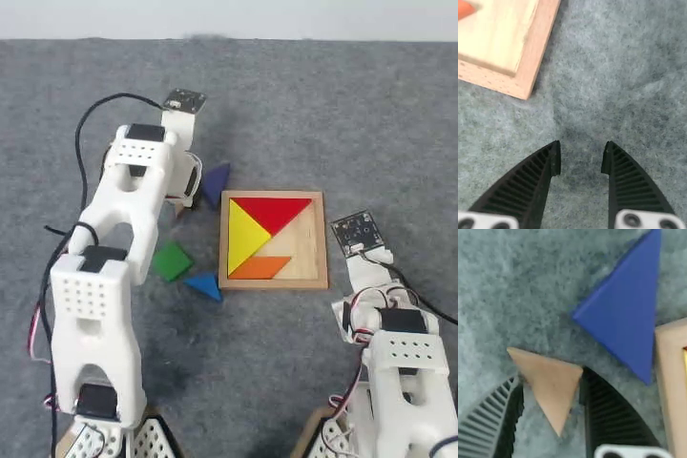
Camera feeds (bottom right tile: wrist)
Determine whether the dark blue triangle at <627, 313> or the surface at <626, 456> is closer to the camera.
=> the surface at <626, 456>
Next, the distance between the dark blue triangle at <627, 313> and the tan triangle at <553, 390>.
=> 48 millimeters
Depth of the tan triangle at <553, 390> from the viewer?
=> 120 millimeters
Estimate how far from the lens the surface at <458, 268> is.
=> 103 millimeters
